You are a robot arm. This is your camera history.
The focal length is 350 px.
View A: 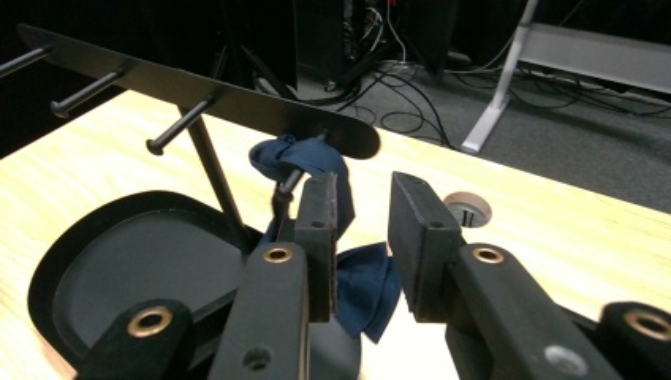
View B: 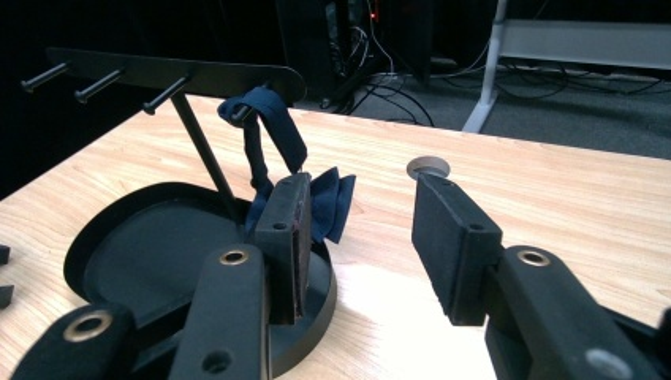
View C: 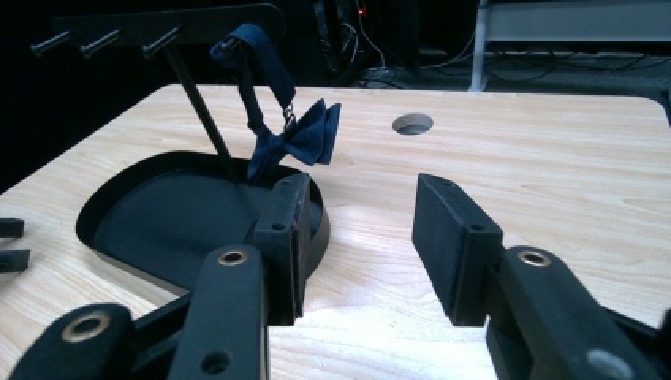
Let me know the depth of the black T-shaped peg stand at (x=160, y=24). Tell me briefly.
I'd say 27.0 centimetres.
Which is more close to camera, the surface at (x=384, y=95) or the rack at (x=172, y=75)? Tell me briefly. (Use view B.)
The rack at (x=172, y=75), by the look of it.
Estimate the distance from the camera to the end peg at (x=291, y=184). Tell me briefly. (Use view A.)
It's roughly 13.4 centimetres from the lens.
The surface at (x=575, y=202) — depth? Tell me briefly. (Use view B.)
Somewhere near 33.6 centimetres.
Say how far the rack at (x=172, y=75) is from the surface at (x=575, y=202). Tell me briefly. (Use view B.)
Somewhere around 37.5 centimetres.
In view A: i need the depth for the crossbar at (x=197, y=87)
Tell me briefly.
It's roughly 17.6 centimetres from the lens.
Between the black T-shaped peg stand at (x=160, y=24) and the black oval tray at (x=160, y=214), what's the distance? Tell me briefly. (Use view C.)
Straight line: 20.9 centimetres.
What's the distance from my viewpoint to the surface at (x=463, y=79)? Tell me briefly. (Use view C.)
I'd estimate 172.8 centimetres.
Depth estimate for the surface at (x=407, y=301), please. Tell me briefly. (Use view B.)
Estimated at 28.7 centimetres.
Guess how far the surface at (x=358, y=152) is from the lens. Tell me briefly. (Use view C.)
Roughly 40.5 centimetres.
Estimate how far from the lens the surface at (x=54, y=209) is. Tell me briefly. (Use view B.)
About 46.0 centimetres from the camera.
